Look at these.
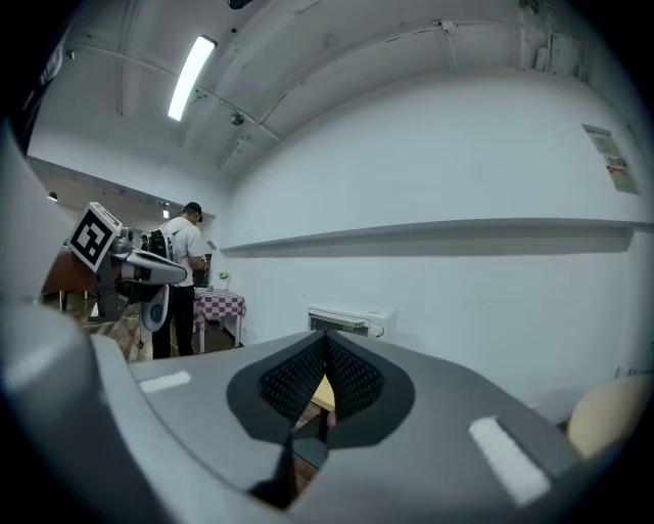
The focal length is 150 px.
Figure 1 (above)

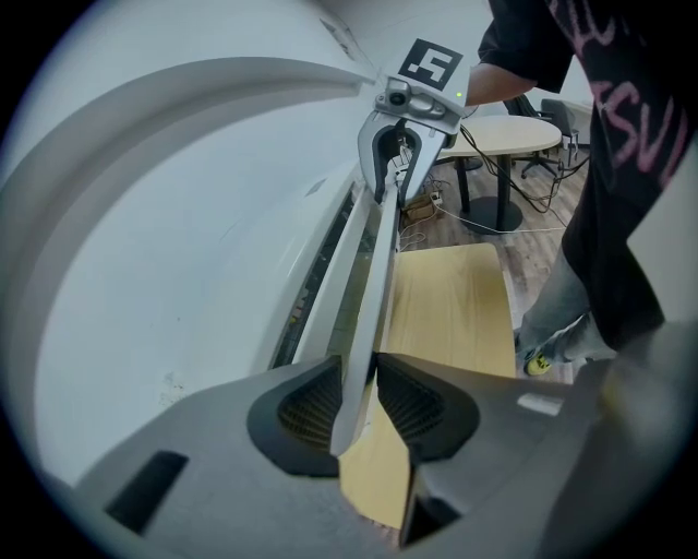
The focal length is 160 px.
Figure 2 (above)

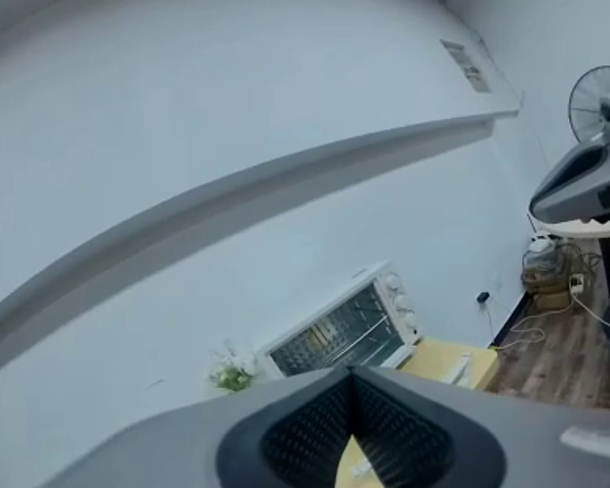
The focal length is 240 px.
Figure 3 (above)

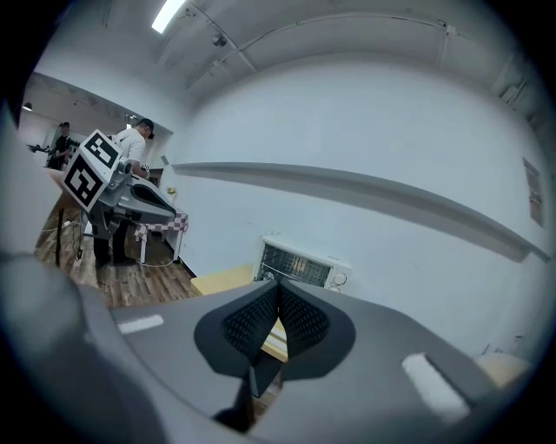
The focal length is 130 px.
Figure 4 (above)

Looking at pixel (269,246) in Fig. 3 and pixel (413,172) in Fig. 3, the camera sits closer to pixel (269,246) in Fig. 3.
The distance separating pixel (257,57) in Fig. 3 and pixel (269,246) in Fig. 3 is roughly 81 centimetres.
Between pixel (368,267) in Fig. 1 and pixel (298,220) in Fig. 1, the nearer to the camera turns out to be pixel (368,267) in Fig. 1.
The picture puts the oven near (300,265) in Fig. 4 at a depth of 66 centimetres.
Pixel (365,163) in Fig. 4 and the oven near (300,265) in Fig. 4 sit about 68 centimetres from each other.
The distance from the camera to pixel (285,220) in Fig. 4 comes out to 100 centimetres.
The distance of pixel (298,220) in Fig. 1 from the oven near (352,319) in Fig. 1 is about 98 centimetres.
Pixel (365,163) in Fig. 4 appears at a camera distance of 64 centimetres.
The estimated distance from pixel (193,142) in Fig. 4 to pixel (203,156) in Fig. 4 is 65 centimetres.
